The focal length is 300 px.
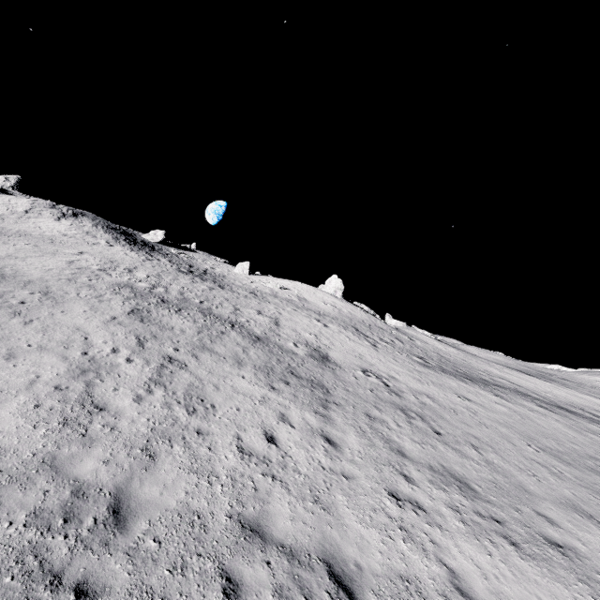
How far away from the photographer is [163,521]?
5426 mm

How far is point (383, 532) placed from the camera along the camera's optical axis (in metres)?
6.57

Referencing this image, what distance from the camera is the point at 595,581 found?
6.82 meters

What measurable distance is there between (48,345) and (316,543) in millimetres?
10587

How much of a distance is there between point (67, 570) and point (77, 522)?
82cm

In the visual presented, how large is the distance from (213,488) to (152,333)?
960 centimetres

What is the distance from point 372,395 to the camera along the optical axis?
46.5 feet

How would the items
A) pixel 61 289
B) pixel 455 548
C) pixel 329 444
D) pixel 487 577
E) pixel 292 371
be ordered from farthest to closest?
pixel 61 289 > pixel 292 371 > pixel 329 444 > pixel 455 548 > pixel 487 577

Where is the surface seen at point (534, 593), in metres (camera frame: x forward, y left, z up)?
(6.09, -4.77, -5.97)

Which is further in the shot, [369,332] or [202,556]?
[369,332]

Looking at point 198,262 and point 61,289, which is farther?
point 198,262

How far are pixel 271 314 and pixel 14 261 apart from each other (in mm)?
17011

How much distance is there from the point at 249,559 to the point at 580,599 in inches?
277

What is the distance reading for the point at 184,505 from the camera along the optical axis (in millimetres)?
5879

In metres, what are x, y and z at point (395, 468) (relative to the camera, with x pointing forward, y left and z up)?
(9.00, -2.85, -5.05)

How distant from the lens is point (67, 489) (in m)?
5.49

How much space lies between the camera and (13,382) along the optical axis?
7941mm

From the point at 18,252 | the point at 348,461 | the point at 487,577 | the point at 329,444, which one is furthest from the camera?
the point at 18,252

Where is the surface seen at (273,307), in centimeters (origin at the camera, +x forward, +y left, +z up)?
(2894, 258, -68)

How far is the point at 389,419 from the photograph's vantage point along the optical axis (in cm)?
1212

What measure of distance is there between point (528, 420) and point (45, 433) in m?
21.5

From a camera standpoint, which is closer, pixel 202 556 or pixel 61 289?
pixel 202 556

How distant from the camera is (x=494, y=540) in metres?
7.23
